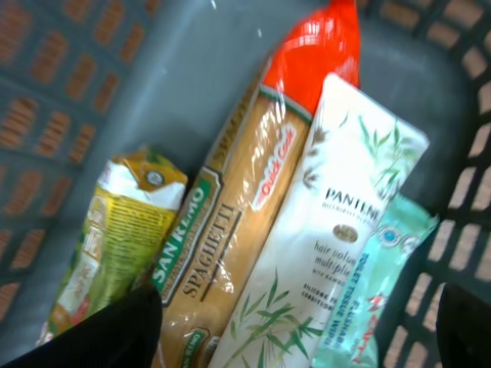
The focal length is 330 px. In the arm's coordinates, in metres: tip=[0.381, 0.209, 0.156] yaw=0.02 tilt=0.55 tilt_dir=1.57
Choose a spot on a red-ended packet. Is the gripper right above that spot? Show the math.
Red-ended packet: at (214, 243)
Where the gripper would land: (289, 265)
Offset right in the picture ≈ -0.041 m
Offset up in the picture ≈ 0.010 m
Picture right, in the arm's axes = (cos(yaw), sin(yaw)) = (cos(0.02), sin(0.02)) = (1.000, 0.020)
Picture up, in the arm's axes = (-sin(yaw), cos(yaw)) = (-0.020, 1.000)
Move = offset right × picture right + offset up × picture up = -0.041 × (1.000, 0.020) + 0.010 × (-0.020, 1.000) = (-0.041, 0.009) m
Goal = tip + move = (0.381, 0.209) + (-0.041, 0.009) = (0.340, 0.218) m
Distance to move = √((-0.041)² + 0.009²) = 0.042 m
Lined up (within 0.02 m)? 0.042 ≥ 0.02, so no
